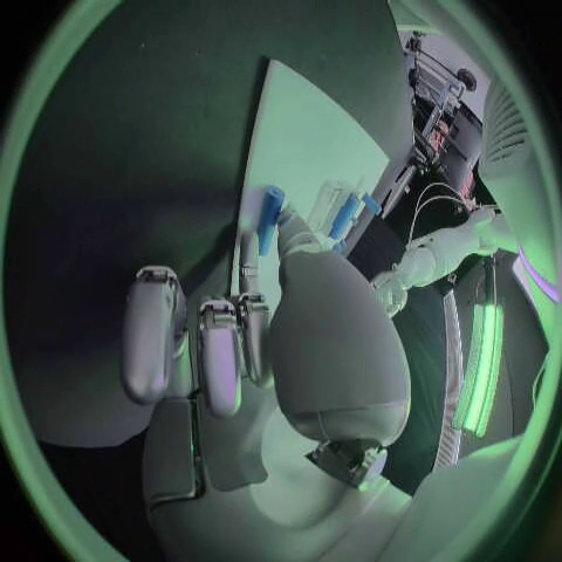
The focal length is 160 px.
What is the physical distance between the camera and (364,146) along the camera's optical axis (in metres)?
0.173

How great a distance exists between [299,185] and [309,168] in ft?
0.057

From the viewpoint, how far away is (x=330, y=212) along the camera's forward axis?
0.196 meters

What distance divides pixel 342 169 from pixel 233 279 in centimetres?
17.4

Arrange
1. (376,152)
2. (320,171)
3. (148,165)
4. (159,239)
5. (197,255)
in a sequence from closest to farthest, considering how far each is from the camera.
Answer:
(148,165), (159,239), (197,255), (320,171), (376,152)

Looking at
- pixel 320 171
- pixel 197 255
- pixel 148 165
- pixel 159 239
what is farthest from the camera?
pixel 320 171

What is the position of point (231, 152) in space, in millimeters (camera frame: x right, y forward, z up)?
(-27, 78, 60)

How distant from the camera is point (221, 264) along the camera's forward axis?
0.448ft

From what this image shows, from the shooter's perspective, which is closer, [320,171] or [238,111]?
[238,111]

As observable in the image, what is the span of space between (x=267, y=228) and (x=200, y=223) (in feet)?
0.172

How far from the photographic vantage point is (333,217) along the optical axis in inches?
8.15

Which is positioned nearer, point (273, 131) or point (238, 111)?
point (238, 111)

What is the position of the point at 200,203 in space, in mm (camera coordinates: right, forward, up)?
(-47, 85, 38)

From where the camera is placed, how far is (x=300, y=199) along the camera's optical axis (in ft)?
0.518

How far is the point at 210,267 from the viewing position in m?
0.127

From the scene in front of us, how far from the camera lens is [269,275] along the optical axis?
0.222 meters

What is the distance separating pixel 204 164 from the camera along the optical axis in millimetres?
71

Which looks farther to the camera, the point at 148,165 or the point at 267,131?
the point at 267,131

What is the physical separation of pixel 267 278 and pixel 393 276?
0.388m

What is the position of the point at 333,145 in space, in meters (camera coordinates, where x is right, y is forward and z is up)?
(0.057, 0.133, 0.110)

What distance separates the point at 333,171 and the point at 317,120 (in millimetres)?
71

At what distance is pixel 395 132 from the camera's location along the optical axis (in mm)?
220

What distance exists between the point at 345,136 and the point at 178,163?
0.541 feet
